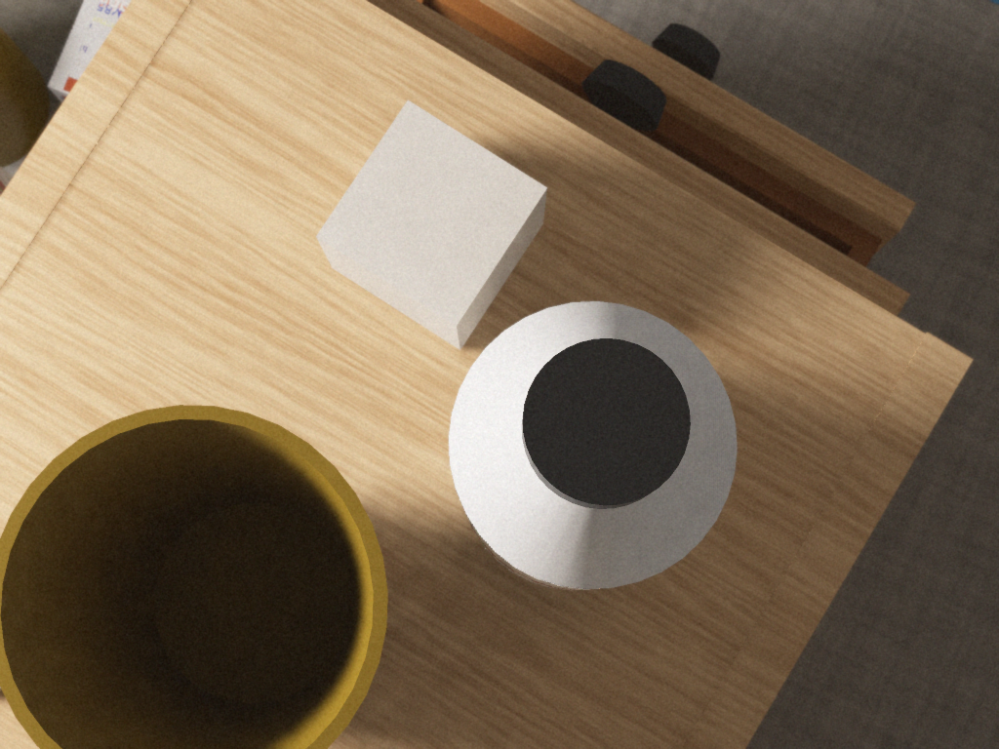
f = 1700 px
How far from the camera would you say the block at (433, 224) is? ~0.417 metres
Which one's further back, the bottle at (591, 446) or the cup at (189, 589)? the cup
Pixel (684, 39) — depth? ~0.655 metres
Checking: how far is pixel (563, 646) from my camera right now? ~0.445 metres
